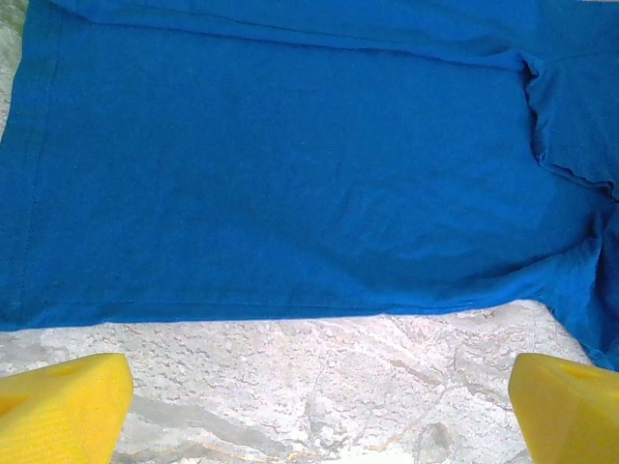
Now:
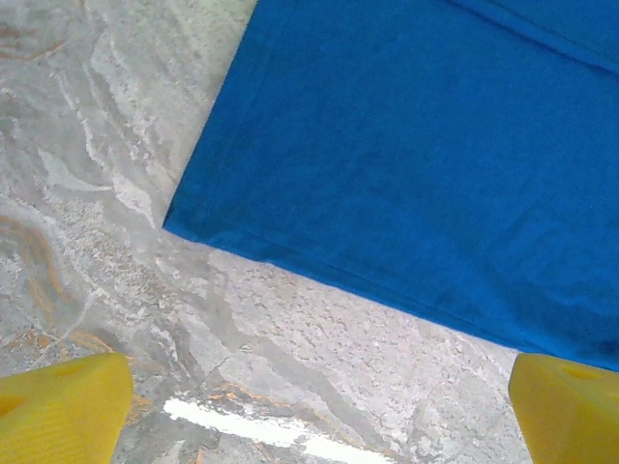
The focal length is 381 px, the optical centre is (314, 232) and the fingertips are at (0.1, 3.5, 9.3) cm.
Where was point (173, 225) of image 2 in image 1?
out of view
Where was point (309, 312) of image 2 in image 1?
[164, 354]
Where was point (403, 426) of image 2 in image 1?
[300, 425]
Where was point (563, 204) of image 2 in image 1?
[381, 172]
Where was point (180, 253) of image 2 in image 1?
[7, 346]
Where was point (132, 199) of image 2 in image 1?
out of view
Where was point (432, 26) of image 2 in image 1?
[200, 60]
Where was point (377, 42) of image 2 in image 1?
[150, 89]
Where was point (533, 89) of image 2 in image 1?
[316, 84]
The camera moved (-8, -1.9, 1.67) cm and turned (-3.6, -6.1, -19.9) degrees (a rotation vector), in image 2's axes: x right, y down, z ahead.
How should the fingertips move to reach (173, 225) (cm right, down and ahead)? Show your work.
Same point in image 1: out of view, so can't triangulate
Depth: about 20.2 cm
Right of the camera = (x - centre x) * depth / focal length = (173 - 314) * 20.2 / 381 = -7.5 cm
Down from the camera = (y - centre y) * depth / focal length = (225 - 232) * 20.2 / 381 = -0.4 cm
Offset = (right, down, depth) - fingertips = (-7.5, -0.4, 20.2) - (0.1, 3.5, 9.3) = (-7.6, -3.9, 10.9) cm
If I closed now, would that point be between the fingertips? no
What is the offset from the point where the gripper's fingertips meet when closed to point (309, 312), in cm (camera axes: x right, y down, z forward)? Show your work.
Same point in image 1: (164, 354)
Lens distortion: small
With the camera's turn undone = (164, 354) rotated by (3.6, 6.1, 19.9) degrees = (184, 276)
Disparity in x = 184 - 309 = -125 px
Pixels from centre = 184 - 314 = -130 px
Depth = (focal length * move right - pixels from centre * move ahead) / disparity = (381 * (-8) - (-130) * 1.67) / (-125) = (-3048 - (-217.1)) / (-125) = -2830.9 / (-125) = 22.6 cm
Right of the camera = (x - centre x) * depth / focal length = (309 - 314) * 22.6 / 381 = -0.3 cm
Down from the camera = (y - centre y) * depth / focal length = (312 - 232) * 22.6 / 381 = 4.7 cm
Offset = (right, down, depth) - fingertips = (-0.3, 4.7, 22.6) - (0.1, 3.5, 9.3) = (-0.4, 1.2, 13.3) cm
If I closed now, would that point be between the fingertips? no
